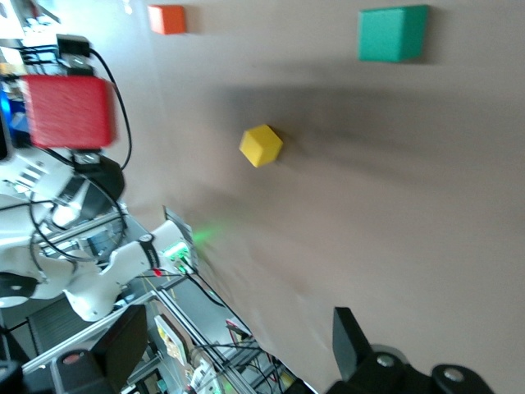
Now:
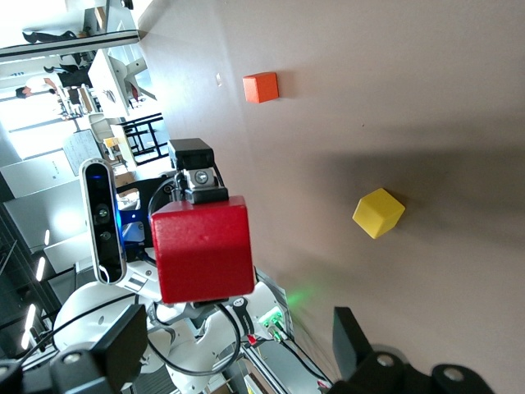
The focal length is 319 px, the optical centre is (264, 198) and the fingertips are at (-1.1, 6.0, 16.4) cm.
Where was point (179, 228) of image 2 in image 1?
[49, 89]
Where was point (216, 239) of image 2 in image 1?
[81, 100]
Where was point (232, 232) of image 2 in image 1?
[93, 96]
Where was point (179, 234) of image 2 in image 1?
[49, 94]
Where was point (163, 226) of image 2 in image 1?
[36, 87]
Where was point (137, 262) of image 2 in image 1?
[27, 150]
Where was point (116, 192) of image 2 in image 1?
[3, 80]
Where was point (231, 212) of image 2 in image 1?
[94, 82]
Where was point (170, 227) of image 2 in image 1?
[41, 88]
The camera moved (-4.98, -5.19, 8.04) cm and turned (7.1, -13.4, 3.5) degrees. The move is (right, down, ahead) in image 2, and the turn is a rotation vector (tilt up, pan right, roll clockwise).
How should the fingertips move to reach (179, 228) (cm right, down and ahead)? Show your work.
Same point in image 1: (49, 89)
Lens distortion: small
Corrected for the turn = (49, 89) rotated by (-7.1, 13.4, -3.5) degrees = (145, 151)
Shift in y = 151 - 228 = -77 px
Pixels from centre = 151 - 198 = -47 px
Depth = (focal length * move down - pixels from centre * move ahead) / shift = (319 * (-5.19) - (-47) * 8.04) / (-77) = (-1655.61 - (-377.88)) / (-77) = -1277.73 / (-77) = 16.6 cm
Right of the camera = (x - centre x) * depth / focal length = (179 - 264) * 16.6 / 319 = -4.4 cm
Down from the camera = (y - centre y) * depth / focal length = (228 - 198) * 16.6 / 319 = 1.6 cm
Offset = (right, down, depth) - fingertips = (-4.4, 1.6, 16.6) - (-1.1, 6.0, 16.4) = (-3.3, -4.4, 0.2) cm
Would closing now pinch that exact spot? no
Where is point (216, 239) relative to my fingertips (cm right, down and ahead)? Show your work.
Same point in image 1: (81, 100)
Lens distortion: small
Corrected for the turn = (81, 100) rotated by (-7.1, 13.4, -3.5) degrees = (169, 157)
Shift in y = 157 - 239 = -82 px
Pixels from centre = 157 - 198 = -41 px
Depth = (focal length * move down - pixels from centre * move ahead) / shift = (319 * (-5.19) - (-41) * 8.04) / (-82) = (-1655.61 - (-329.64)) / (-82) = -1325.97 / (-82) = 16.2 cm
Right of the camera = (x - centre x) * depth / focal length = (216 - 264) * 16.2 / 319 = -2.4 cm
Down from the camera = (y - centre y) * depth / focal length = (239 - 198) * 16.2 / 319 = 2.1 cm
Offset = (right, down, depth) - fingertips = (-2.4, 2.1, 16.2) - (-1.1, 6.0, 16.4) = (-1.3, -3.9, -0.2) cm
Would closing now pinch that exact spot? no
